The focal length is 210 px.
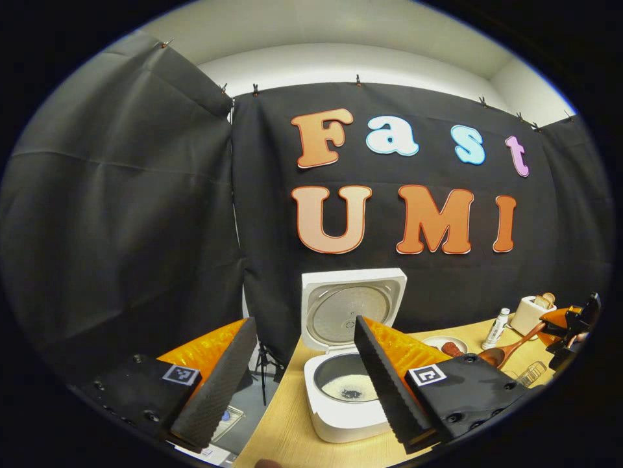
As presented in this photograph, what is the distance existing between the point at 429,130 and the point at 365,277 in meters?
0.874

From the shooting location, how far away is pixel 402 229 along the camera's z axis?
2.690 feet

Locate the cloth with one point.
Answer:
[116, 227]

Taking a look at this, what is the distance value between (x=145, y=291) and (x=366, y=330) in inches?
23.51

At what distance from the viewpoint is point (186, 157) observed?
62.7cm

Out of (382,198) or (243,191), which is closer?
(382,198)

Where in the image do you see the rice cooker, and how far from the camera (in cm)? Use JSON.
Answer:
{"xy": [346, 364], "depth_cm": 45.5}

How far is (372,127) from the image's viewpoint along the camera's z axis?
817 mm

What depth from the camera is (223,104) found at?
0.810m

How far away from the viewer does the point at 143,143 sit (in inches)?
16.39

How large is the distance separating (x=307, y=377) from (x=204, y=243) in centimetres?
63.7

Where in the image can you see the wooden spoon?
(509, 351)

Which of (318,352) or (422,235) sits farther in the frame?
(422,235)

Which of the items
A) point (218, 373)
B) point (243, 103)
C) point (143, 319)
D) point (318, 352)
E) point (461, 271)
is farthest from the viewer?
point (243, 103)

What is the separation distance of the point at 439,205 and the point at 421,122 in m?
0.469

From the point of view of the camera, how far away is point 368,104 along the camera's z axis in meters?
0.809

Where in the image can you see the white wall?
(343, 58)

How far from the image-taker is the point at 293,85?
875 millimetres

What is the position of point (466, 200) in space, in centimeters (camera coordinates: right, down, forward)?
(70.8, -17.3, 74.4)

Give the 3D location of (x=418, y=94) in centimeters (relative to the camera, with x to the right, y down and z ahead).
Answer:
(57.9, -83.4, 74.4)

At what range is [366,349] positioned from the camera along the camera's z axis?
112 millimetres
